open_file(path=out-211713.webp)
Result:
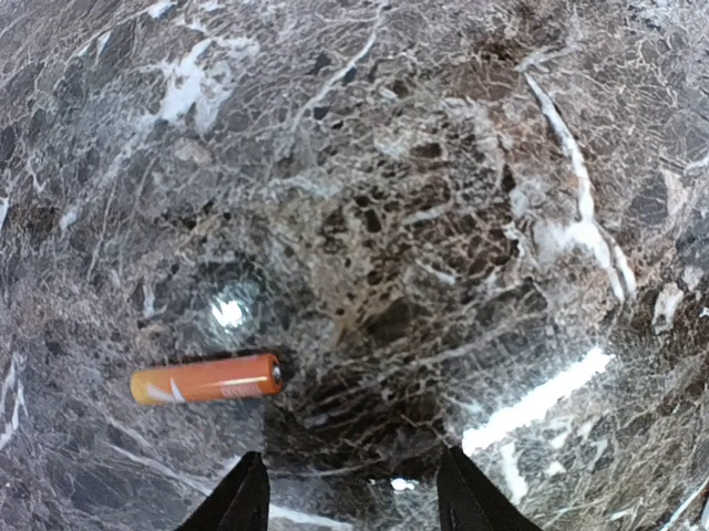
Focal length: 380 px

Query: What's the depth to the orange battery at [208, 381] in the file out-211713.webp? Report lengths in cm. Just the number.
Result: 9.3
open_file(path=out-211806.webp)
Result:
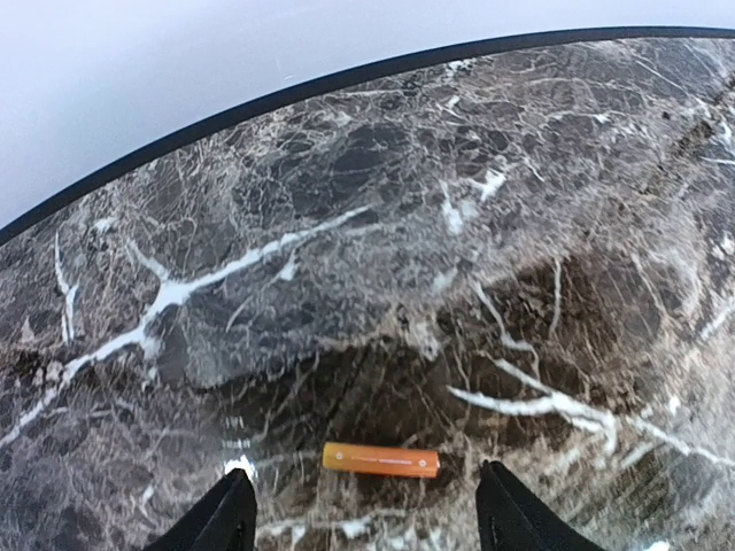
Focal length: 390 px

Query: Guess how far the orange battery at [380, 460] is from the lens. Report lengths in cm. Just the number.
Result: 14.0
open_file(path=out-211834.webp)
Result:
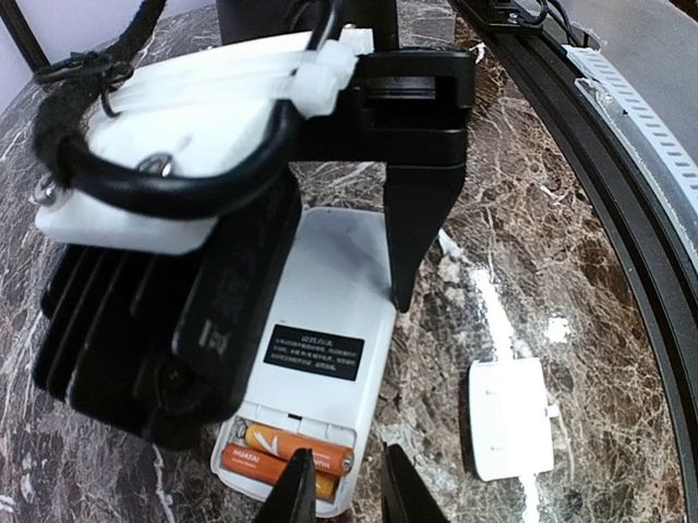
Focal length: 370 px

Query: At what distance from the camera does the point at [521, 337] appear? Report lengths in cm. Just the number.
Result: 15.0
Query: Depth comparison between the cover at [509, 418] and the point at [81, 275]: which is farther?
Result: cover at [509, 418]
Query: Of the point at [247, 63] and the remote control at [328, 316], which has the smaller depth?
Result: point at [247, 63]
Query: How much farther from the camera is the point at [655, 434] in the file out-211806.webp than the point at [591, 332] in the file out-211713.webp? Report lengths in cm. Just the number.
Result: 4.3
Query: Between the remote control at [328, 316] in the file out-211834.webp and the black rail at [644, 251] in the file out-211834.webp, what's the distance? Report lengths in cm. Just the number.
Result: 17.8
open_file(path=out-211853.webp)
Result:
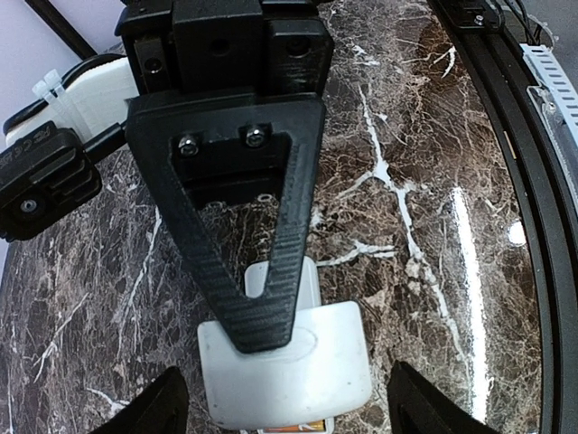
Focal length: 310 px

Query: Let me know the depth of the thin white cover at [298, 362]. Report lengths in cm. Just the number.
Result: 7.8
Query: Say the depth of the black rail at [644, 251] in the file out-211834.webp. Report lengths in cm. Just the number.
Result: 16.2
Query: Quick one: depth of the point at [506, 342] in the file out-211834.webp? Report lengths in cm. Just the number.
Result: 15.0
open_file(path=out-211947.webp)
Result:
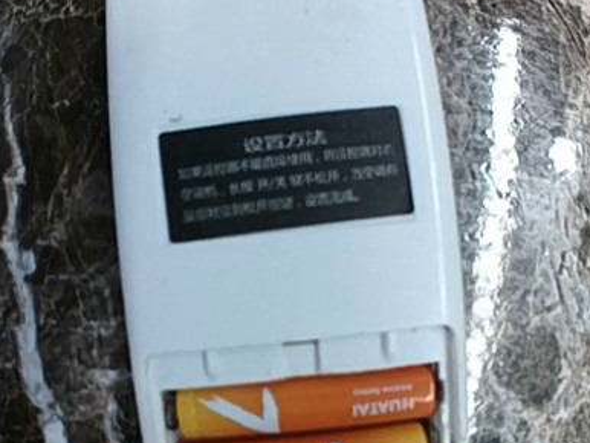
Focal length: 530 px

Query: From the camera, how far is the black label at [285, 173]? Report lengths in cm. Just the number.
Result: 7.7
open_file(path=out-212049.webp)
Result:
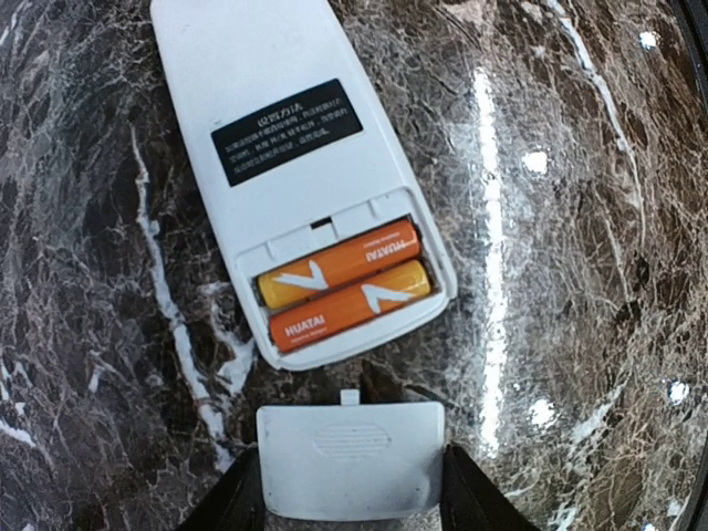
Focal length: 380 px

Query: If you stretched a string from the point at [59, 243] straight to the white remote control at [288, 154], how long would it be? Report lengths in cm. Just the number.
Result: 9.2
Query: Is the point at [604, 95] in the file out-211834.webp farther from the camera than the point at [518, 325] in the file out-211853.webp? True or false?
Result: True
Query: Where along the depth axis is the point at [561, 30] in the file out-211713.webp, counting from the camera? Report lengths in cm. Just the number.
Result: 8.6
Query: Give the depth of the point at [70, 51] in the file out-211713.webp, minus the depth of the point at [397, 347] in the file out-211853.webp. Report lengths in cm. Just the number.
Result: -9.8
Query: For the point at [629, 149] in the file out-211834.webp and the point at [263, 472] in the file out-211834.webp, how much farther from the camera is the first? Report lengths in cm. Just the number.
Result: 8.1
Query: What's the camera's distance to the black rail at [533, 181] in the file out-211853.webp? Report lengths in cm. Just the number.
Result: 19.8
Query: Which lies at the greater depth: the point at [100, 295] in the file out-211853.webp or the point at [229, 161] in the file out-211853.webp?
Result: point at [100, 295] in the file out-211853.webp
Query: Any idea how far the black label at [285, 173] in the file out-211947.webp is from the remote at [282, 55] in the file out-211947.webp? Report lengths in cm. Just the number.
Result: 1.8
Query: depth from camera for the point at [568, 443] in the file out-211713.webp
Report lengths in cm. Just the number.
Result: 9.6
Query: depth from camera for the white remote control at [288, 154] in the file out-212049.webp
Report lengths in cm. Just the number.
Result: 9.2
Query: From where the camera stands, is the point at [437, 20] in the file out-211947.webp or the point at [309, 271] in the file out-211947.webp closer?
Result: point at [309, 271] in the file out-211947.webp
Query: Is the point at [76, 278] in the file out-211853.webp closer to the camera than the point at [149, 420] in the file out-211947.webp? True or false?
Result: False
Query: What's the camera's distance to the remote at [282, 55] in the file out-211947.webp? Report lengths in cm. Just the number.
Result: 7.8
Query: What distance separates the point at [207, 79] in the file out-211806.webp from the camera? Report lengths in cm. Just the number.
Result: 20.3
